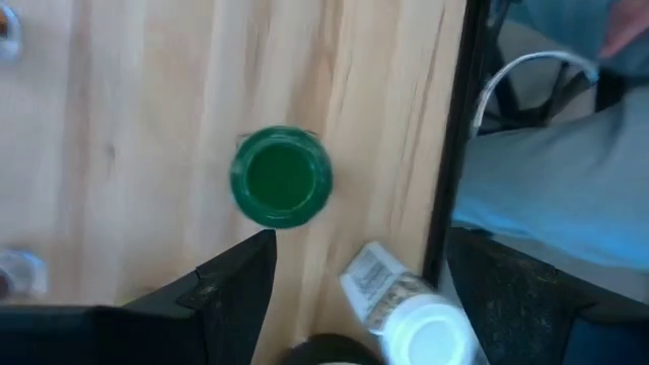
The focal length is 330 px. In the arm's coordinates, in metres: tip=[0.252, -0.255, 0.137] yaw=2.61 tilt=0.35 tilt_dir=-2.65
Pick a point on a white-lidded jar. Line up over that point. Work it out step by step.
White-lidded jar: pixel (407, 310)
Going straight down, the gripper lands at: (305, 200)
Error right in the picture ≈ 0.042 m
Error up in the picture ≈ -0.050 m
Picture right, in the arm's axes = (cos(yaw), sin(yaw)) = (cos(2.61), sin(2.61)) = (-0.862, 0.507)
Picture up, in the arm's axes = (-sin(yaw), cos(yaw)) = (-0.507, -0.862)
Move = error right · picture right + error up · picture up = 0.042 · (-0.862, 0.507) + (-0.050) · (-0.507, -0.862) = (-0.011, 0.064) m
Target = tip + move = (0.252, -0.255) + (-0.011, 0.064) = (0.241, -0.191) m
Distance to move = √((-0.011)² + 0.064²) = 0.065 m
Lined up to begin with (within 0.02 m)? 0.065 ≥ 0.02, so no
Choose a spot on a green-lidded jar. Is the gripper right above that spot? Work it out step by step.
Green-lidded jar: pixel (281, 174)
Going straight down, the gripper lands at: (305, 200)
Error right in the picture ≈ -0.022 m
Error up in the picture ≈ 0.022 m
Picture right, in the arm's axes = (cos(yaw), sin(yaw)) = (cos(2.61), sin(2.61)) = (-0.862, 0.507)
Picture up, in the arm's axes = (-sin(yaw), cos(yaw)) = (-0.507, -0.862)
Move = error right · picture right + error up · picture up = -0.022 · (-0.862, 0.507) + 0.022 · (-0.507, -0.862) = (0.008, -0.030) m
Target = tip + move = (0.252, -0.255) + (0.008, -0.030) = (0.260, -0.285) m
Distance to move = √(0.008² + (-0.030)²) = 0.031 m
Lined up (within 0.02 m)? 0.031 ≥ 0.02, so no
